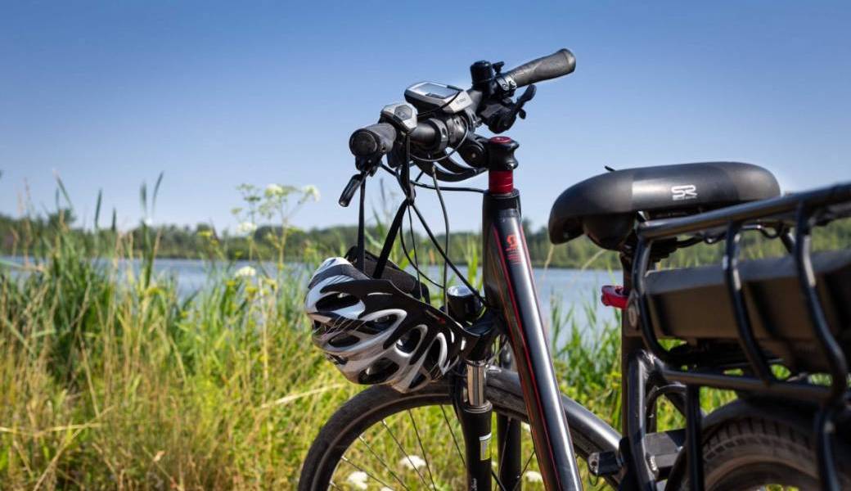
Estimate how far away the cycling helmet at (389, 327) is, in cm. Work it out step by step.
Opposite edges: (308, 284), (445, 373)
Physical size ≈ 30.7 cm
Size in pixels = sqrt((445 - 308)^2 + (373 - 284)^2) = 163 px
Focal length ≈ 790 px
Depth = focal length * physical size / size in pixels = 790 * 30.7 / 163 = 148.8 cm
